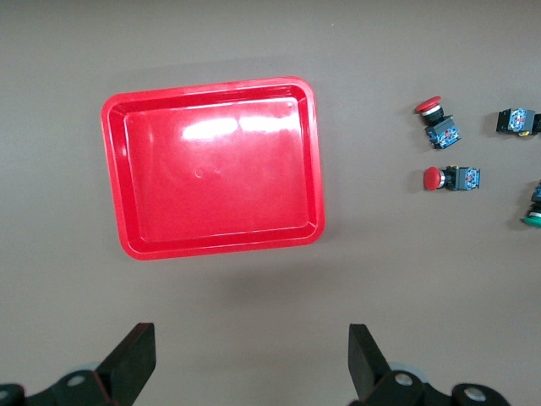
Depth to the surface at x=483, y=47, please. 20.5 inches.
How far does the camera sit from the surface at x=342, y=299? 22.4 inches.
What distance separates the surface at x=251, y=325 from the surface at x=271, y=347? 2.2 inches.
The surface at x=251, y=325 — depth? 22.6 inches.
